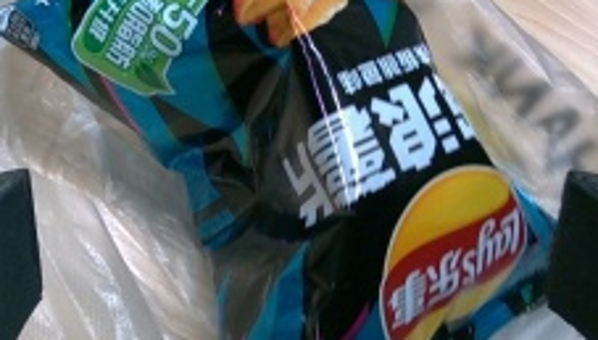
**The spot at [180, 272] nearer to the lens than the spot at [233, 112]?
1: No
2: Yes**
1

**distance from camera to the spot at [488, 285]?
1: 0.27 m
2: 0.39 m
3: 0.18 m
4: 0.13 m**
3

**how much behind the spot at [285, 198] is the spot at [594, 167]
1: 0.02 m
2: 0.04 m
3: 0.01 m
4: 0.09 m**
4

**Measure how far the spot at [285, 198] and the spot at [233, 112] are from each other. No need to be exact.**
0.04 m.

